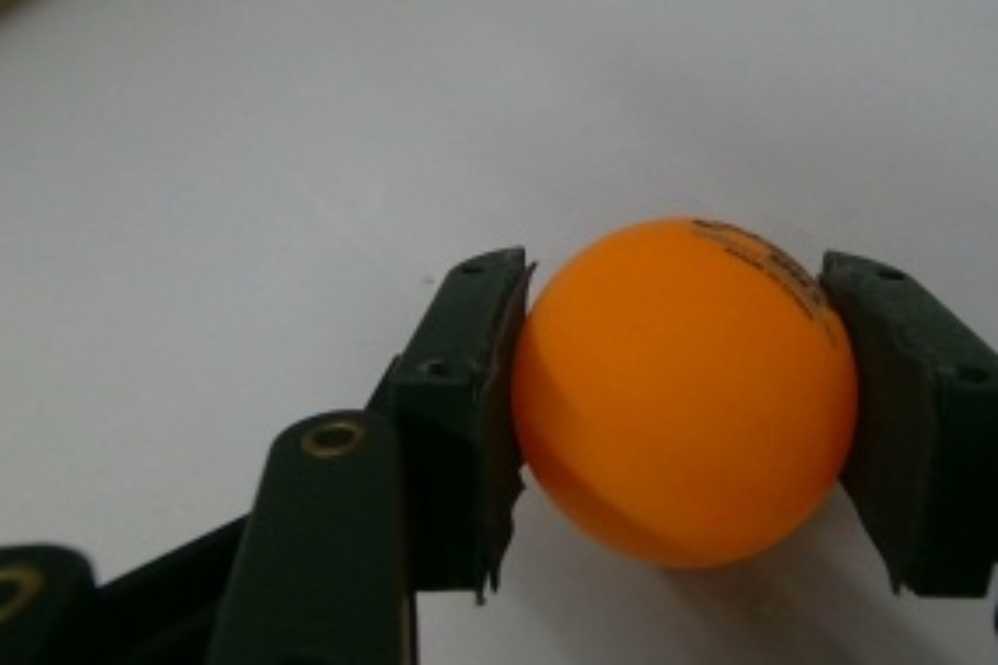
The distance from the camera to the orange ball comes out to 7cm.
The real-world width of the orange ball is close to 3cm.
